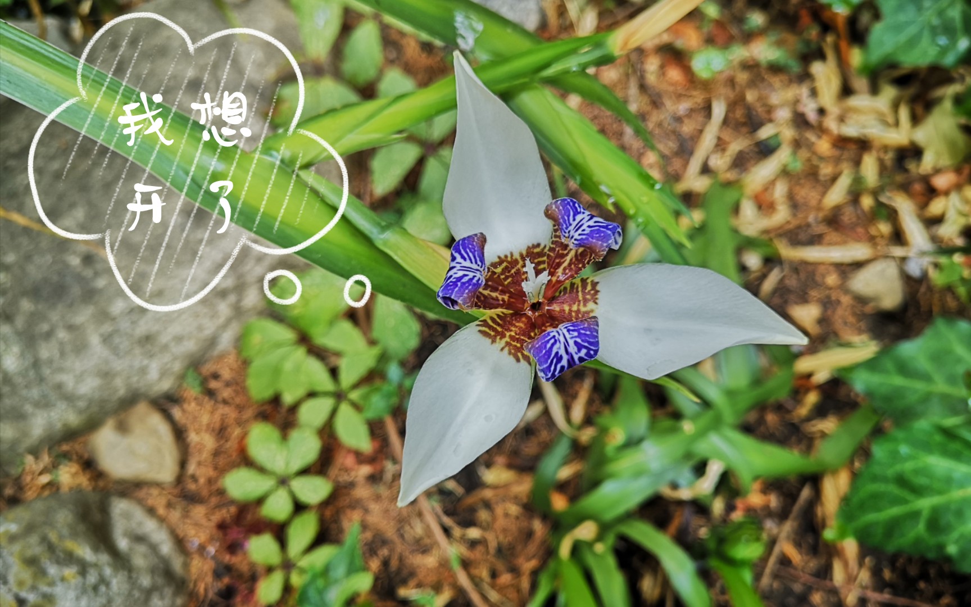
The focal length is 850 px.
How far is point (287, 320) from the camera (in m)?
0.32
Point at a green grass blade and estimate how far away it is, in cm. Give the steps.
Position in the image: (412, 106)
Opposite edges: (266, 146), (601, 39)
Size in the image = sqrt((601 - 266)**2 + (146 - 39)**2) = 352 px
Physical size ~ 9.6 cm
Depth = focal length * physical size / size in the image = 850 * 9.6 / 352 = 23.2 cm
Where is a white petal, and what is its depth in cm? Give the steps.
Position in the image: (678, 317)
Opposite edges: (596, 314), (806, 339)
Size in the image = sqrt((806 - 596)**2 + (339 - 314)**2) = 211 px
Physical size ~ 5.2 cm
Depth = focal length * physical size / size in the image = 850 * 5.2 / 211 = 20.9 cm
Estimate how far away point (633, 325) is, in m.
0.21
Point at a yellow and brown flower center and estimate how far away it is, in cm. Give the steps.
Position in the image: (548, 302)
Opposite edges: (480, 331), (592, 256)
Size in the image = sqrt((592 - 480)**2 + (331 - 256)**2) = 135 px
Physical size ~ 3.5 cm
Depth = focal length * physical size / size in the image = 850 * 3.5 / 135 = 22.0 cm
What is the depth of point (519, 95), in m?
0.24
